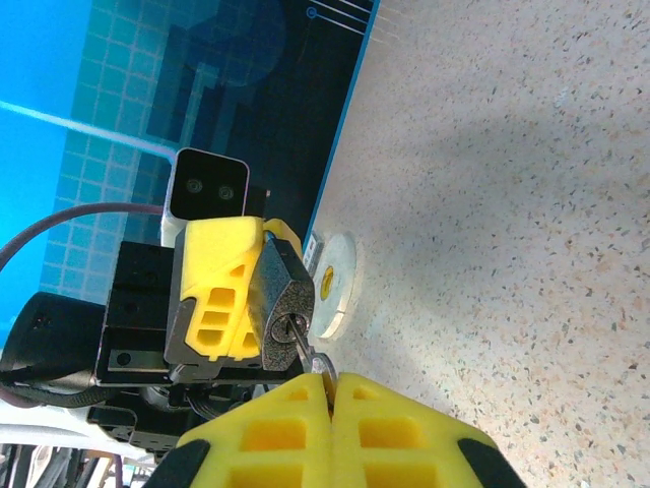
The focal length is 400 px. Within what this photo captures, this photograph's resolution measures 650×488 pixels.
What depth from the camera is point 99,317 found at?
24.7 cm

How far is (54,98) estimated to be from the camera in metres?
0.601

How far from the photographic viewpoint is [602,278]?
0.156 metres

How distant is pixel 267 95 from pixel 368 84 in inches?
7.92

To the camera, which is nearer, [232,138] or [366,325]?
[366,325]

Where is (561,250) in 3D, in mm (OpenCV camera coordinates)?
(106, 1, 178)

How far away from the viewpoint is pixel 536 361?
176mm

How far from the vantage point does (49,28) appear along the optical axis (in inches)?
22.89

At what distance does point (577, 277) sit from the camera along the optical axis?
16.7 cm

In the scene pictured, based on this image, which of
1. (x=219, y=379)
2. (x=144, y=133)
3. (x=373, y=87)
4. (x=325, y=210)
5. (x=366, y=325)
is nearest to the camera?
(x=219, y=379)

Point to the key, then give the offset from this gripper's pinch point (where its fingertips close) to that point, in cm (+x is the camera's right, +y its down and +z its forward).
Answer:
(306, 347), offset (-0.7, -0.7, 1.7)

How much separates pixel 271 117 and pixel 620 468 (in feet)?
2.145

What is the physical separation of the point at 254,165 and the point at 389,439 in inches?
25.96

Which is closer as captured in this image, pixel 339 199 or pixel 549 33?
pixel 549 33

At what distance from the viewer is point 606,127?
17.2cm

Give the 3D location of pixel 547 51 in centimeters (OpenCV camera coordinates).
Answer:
(12.3, -10.9, 21.9)

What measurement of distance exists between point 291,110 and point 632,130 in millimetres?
590

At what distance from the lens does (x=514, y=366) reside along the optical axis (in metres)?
0.187
